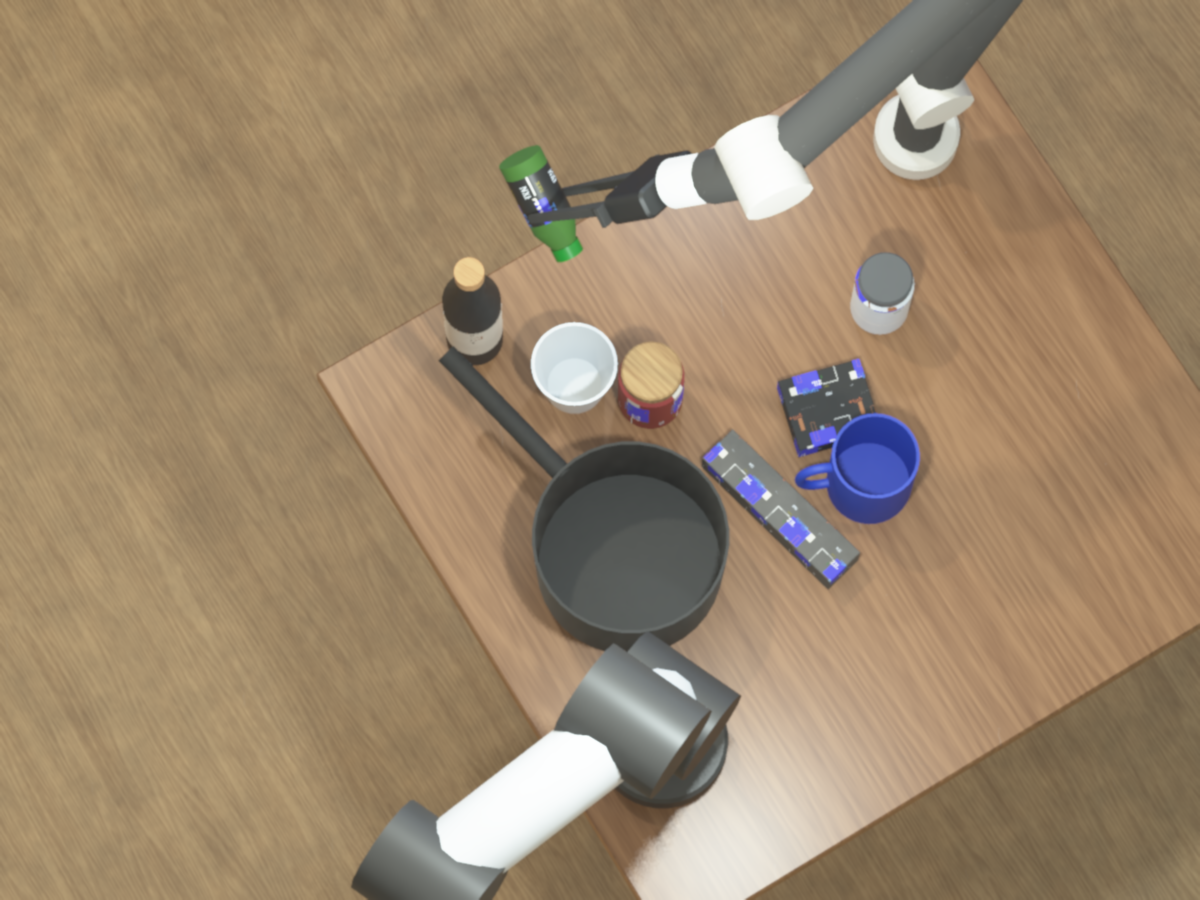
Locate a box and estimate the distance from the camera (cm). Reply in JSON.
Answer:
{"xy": [780, 509], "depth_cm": 439.9}

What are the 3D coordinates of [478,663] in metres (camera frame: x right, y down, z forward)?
(-0.148, 0.260, 5.192)

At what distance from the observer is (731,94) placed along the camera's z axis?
538.5 cm

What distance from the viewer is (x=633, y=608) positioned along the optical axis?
4.41 m

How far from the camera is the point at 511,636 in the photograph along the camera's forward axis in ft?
14.44

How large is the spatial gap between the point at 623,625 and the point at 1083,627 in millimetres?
475

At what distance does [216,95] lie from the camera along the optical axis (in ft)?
17.66

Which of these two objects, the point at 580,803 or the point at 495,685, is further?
the point at 495,685

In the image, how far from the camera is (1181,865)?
5130 mm

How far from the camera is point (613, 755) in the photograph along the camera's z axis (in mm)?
3980

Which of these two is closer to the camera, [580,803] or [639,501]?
[580,803]

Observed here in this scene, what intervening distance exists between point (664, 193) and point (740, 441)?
1.400ft

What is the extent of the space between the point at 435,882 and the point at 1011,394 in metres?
0.89

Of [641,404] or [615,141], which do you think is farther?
[615,141]

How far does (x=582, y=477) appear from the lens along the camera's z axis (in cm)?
440.2

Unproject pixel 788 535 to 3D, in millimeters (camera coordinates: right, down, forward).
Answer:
(194, 88, 4392)

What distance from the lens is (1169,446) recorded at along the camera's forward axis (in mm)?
4456

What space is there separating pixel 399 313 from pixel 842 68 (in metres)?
1.40
